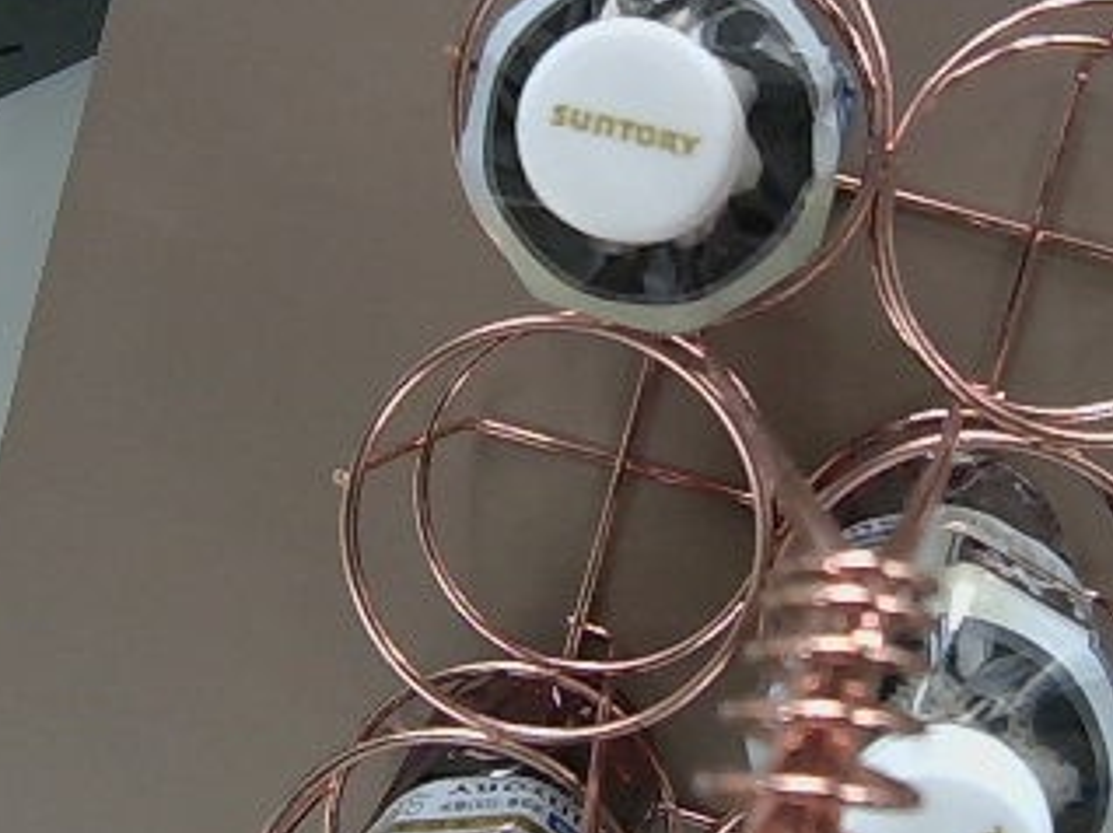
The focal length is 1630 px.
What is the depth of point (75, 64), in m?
0.546
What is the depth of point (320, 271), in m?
0.447
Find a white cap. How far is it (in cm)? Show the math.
Pixel: (638, 148)
Edge pixels: (519, 157), (744, 104)
Span in pixels = sqrt((744 - 519)^2 + (157 - 104)^2) = 231 px
True span: about 3.2 cm
Depth = focal length * true span / span in pixels = 1630 * 3.2 / 231 = 22.6 cm
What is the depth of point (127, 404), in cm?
45.4
